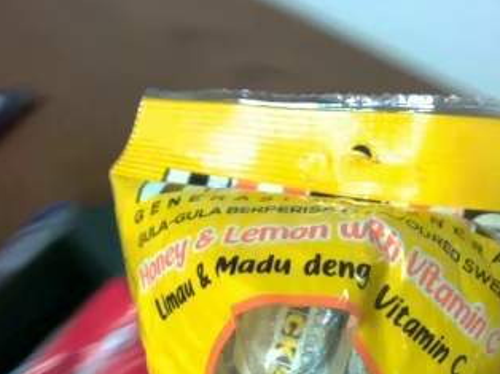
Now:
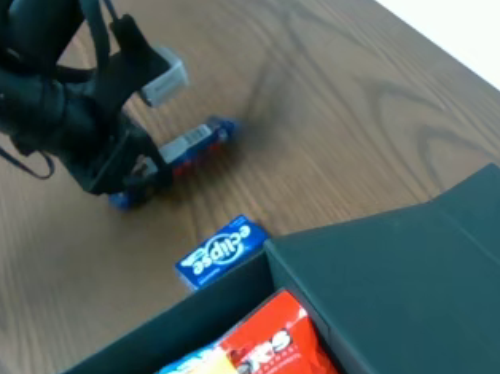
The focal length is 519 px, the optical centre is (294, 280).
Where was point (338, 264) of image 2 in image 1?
hidden
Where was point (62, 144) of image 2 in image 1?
out of view
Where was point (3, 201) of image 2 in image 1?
out of view
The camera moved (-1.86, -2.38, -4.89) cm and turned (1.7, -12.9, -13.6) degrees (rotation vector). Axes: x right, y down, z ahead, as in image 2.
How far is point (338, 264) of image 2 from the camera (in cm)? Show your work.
In image 1: hidden, so can't triangulate
Depth by eye ≈ 37.2 cm
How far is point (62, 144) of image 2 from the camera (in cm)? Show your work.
In image 1: out of view, so can't triangulate
Depth by eye ≈ 40.0 cm
